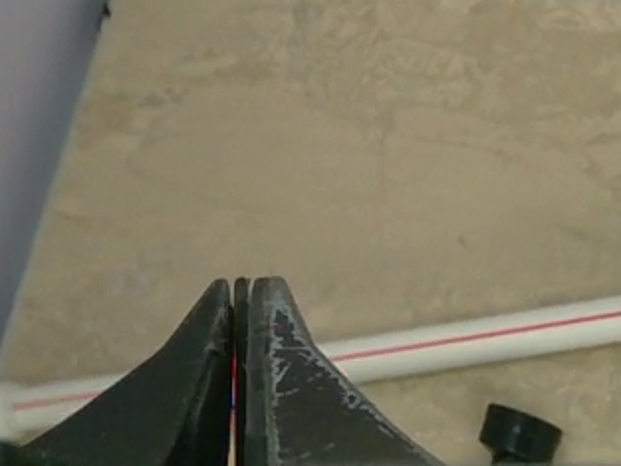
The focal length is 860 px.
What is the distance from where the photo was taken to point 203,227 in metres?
0.558

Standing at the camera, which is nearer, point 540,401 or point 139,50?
point 540,401

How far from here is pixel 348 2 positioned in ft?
1.968

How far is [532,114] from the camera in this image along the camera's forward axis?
0.547m

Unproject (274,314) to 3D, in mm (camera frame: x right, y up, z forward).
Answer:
(-5, -11, 122)

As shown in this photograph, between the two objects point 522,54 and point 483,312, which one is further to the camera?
point 522,54

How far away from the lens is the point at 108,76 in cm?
61.2

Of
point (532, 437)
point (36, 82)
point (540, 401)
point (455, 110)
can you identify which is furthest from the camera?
point (36, 82)

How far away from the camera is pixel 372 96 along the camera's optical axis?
57.1cm

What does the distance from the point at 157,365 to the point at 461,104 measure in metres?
0.482

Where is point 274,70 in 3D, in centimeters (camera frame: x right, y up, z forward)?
(-2.5, 11.4, 59.0)

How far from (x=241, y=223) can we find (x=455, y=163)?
143mm

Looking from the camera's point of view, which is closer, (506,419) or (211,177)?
(506,419)

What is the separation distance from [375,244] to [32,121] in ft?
0.858

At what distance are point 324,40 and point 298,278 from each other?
174mm

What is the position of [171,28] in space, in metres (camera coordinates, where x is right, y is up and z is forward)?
(-0.103, 0.151, 0.618)

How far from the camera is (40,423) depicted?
1.654 ft

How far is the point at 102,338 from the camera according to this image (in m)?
0.542

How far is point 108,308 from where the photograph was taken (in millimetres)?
549

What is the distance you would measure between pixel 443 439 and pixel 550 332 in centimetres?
8.4

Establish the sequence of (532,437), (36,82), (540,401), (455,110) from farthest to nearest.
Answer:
(36,82) → (455,110) → (540,401) → (532,437)

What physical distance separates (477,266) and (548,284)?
42 mm

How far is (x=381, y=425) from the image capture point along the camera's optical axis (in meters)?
0.086
